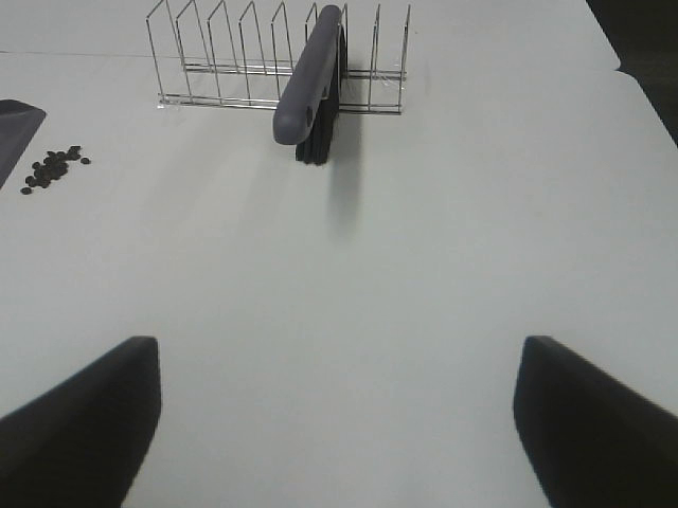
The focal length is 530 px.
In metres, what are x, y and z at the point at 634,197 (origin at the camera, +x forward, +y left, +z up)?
(0.525, -0.289, 0.038)

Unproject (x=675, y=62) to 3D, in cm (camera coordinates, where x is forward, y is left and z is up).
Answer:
(234.8, -147.5, 75.9)

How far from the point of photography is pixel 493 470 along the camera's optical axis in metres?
0.347

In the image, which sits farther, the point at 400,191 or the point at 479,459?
the point at 400,191

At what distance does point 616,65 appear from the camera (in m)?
0.710

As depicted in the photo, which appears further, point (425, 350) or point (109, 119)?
point (109, 119)

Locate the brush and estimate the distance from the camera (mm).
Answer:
(313,78), 463 mm

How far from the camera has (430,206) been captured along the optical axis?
1.705ft

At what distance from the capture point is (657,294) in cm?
44.2

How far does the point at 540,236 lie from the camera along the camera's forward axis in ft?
1.609

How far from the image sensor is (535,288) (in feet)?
1.469

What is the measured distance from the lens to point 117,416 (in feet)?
0.319

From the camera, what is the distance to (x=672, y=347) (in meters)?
0.409

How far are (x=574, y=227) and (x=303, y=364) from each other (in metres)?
0.286

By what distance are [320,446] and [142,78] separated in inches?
21.54

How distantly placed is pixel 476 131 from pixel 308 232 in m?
0.245

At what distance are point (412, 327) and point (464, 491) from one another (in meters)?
0.124

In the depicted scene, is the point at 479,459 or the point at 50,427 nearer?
the point at 50,427

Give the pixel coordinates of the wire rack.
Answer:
(264,64)
